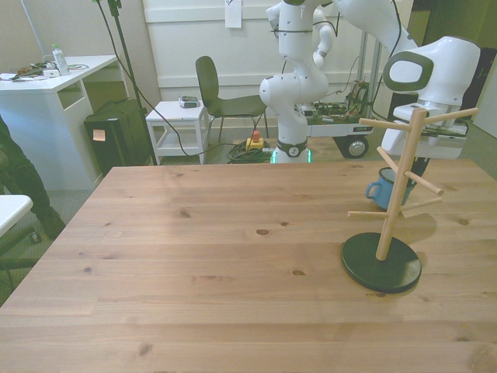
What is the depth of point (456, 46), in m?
0.607
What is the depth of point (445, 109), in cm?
64.0
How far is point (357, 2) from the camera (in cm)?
72.3
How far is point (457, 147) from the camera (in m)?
0.712
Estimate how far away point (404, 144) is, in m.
0.683
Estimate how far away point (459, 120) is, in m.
0.700
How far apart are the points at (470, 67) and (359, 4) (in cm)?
28.8
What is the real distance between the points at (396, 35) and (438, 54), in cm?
18.1
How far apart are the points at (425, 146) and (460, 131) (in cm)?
8.7
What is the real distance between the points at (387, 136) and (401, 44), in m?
0.272
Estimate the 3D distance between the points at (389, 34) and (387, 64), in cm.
14.9
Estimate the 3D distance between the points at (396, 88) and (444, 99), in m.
0.103
